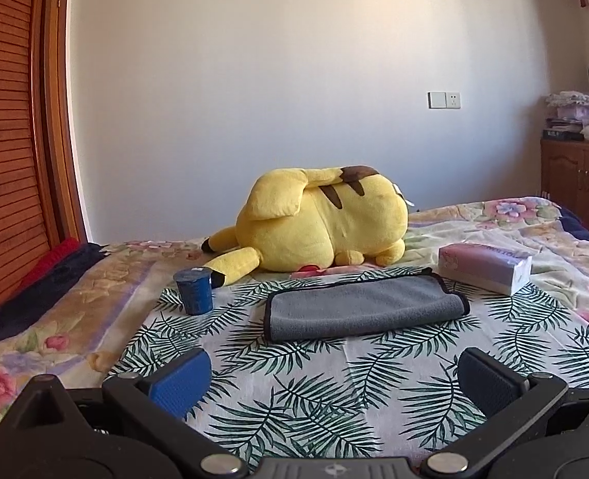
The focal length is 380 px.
In camera coordinates, pixel x=291, y=329 has a depth of 19.9in.
The camera depth at pixel x=532, y=412 is 2.6in.
Between pixel x=405, y=340 and pixel x=396, y=99, the greater distance from the camera belongs to pixel x=396, y=99.
In terms of distance to the camera, between pixel x=492, y=43 and pixel x=506, y=320 the larger belongs to pixel x=492, y=43.
Looking through the camera, pixel x=431, y=127 is about 69.3in away.
